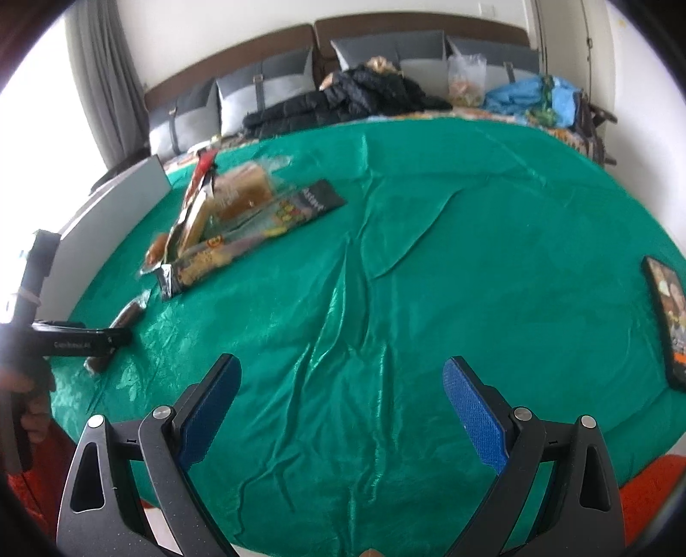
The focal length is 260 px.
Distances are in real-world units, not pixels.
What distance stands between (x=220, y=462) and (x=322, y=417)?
0.07 metres

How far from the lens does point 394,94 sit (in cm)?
74.7

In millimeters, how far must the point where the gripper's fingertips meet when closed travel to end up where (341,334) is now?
41

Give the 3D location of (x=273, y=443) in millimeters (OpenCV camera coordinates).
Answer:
(-37, 90, 126)

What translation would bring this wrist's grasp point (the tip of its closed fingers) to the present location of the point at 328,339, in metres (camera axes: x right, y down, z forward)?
(-0.008, 0.000, 0.040)

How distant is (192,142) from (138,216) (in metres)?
1.07

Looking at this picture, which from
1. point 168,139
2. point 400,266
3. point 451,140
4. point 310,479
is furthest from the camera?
point 168,139

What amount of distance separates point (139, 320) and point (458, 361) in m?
0.29

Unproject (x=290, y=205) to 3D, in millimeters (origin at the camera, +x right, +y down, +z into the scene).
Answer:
(-53, -86, 276)

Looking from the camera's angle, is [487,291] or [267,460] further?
[487,291]

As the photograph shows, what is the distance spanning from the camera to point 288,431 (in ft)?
0.42

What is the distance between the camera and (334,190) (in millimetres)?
291

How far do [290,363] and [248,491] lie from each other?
87mm

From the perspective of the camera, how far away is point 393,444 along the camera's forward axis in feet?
0.38

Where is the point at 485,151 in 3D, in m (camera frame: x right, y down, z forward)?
(0.235, -0.213, 0.340)

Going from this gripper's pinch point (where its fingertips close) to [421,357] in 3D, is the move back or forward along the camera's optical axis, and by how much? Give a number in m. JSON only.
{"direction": "forward", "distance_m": 0.020}

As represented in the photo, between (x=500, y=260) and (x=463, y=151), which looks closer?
(x=500, y=260)

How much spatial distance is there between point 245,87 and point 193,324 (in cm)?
133.2

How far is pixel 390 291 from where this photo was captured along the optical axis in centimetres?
18.7

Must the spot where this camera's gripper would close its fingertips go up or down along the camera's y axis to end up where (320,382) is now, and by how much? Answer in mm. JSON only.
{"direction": "down", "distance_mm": 22}

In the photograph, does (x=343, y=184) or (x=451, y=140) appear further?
(x=451, y=140)

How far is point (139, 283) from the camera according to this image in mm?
265

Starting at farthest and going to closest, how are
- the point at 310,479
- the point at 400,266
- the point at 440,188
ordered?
1. the point at 440,188
2. the point at 400,266
3. the point at 310,479

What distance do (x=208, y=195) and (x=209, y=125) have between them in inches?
51.41

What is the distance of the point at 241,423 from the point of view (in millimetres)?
137

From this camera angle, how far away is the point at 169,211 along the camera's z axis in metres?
0.40

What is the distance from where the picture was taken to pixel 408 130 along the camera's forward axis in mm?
450
